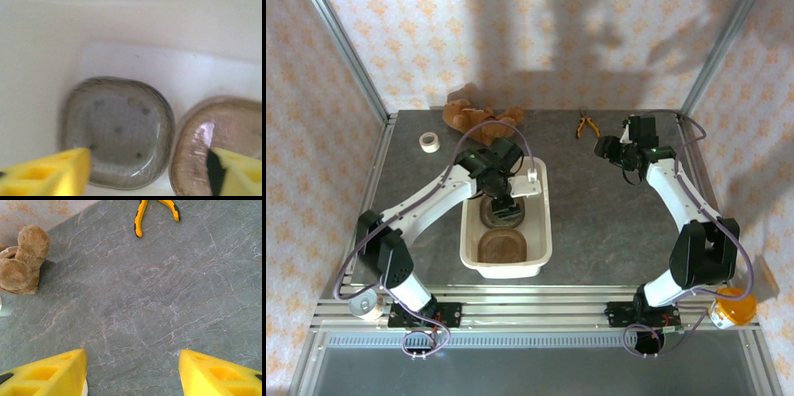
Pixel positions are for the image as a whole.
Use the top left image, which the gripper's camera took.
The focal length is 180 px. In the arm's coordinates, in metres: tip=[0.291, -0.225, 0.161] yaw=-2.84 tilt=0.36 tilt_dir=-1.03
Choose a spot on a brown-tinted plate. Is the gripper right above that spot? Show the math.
Brown-tinted plate: pixel (230, 138)
Where the gripper would land: (156, 105)
Offset right in the image ≈ 0.092 m
Offset up in the image ≈ -0.040 m
Image right, in the arm's axes = (cos(yaw), sin(yaw)) = (cos(-2.84), sin(-2.84)) = (-0.955, -0.297)
Image up, in the arm's axes = (-sin(yaw), cos(yaw)) = (0.297, -0.955)
Move = offset right * image right + offset up * image up = 0.092 * (-0.955, -0.297) + (-0.040) * (0.297, -0.955) = (-0.100, 0.011) m
Target = tip + move = (0.291, -0.225) + (-0.100, 0.011) = (0.191, -0.214) m
Distance to move = sqrt((-0.100)^2 + 0.011^2) = 0.101 m
Lined up (within 0.02 m)? 0.101 >= 0.02, so no
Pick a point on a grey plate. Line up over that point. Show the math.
Grey plate: pixel (119, 129)
Where the gripper would land: (156, 105)
Offset right in the image ≈ -0.053 m
Offset up in the image ≈ -0.035 m
Image right, in the arm's axes = (cos(yaw), sin(yaw)) = (cos(-2.84), sin(-2.84)) = (-0.955, -0.297)
Image up, in the arm's axes = (-sin(yaw), cos(yaw)) = (0.297, -0.955)
Move = offset right * image right + offset up * image up = -0.053 * (-0.955, -0.297) + (-0.035) * (0.297, -0.955) = (0.040, 0.049) m
Target = tip + move = (0.291, -0.225) + (0.040, 0.049) = (0.331, -0.176) m
Distance to move = sqrt(0.040^2 + 0.049^2) = 0.063 m
Lined up to begin with (within 0.02 m)? 0.063 >= 0.02, so no
